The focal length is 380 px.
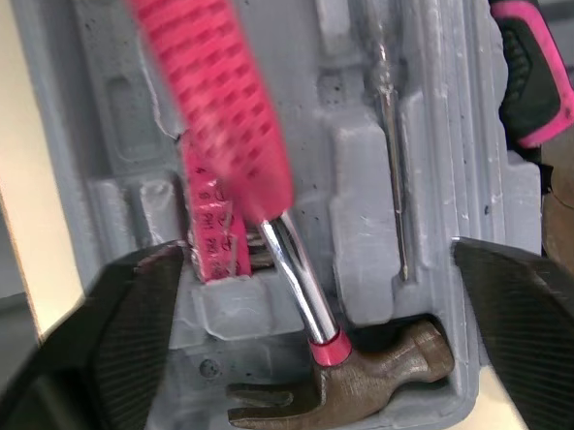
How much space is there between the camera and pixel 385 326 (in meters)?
0.130

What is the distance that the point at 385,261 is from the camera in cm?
12.2

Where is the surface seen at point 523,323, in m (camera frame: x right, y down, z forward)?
(0.044, 0.021, 0.071)

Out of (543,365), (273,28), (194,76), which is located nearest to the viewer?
(543,365)

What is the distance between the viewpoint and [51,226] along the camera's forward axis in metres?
0.135

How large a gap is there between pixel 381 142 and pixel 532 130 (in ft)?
0.151

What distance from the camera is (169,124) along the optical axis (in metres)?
0.113

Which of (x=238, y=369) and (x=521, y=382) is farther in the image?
(x=238, y=369)

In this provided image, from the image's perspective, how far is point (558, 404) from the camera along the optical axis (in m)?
0.062

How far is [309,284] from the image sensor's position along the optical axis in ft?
0.370

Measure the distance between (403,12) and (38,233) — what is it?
14.1 centimetres

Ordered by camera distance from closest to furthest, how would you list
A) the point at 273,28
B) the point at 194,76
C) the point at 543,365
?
1. the point at 543,365
2. the point at 194,76
3. the point at 273,28

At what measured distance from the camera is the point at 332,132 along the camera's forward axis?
11.7 cm

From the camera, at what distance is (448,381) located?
0.126 meters

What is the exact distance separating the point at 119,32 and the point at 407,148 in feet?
0.310

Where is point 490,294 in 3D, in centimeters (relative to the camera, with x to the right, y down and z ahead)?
(4.5, 1.8, 8.4)

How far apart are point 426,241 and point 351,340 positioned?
0.139ft

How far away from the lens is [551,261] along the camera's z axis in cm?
7.3

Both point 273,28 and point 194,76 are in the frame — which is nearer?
point 194,76

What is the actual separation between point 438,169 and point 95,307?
0.322 feet

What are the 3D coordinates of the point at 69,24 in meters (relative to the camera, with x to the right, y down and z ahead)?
(-0.065, -0.057, 0.114)

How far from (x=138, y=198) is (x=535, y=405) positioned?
114 millimetres
